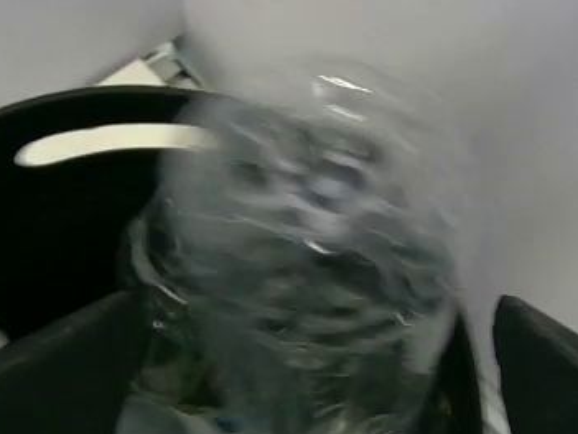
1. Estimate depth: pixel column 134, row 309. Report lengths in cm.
15.3
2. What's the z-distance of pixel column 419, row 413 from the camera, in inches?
7.9
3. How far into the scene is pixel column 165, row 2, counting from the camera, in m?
0.426
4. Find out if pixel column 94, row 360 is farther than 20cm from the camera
No.
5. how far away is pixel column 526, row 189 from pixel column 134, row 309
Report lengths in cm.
19.6
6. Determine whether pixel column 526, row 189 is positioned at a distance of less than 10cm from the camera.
No.
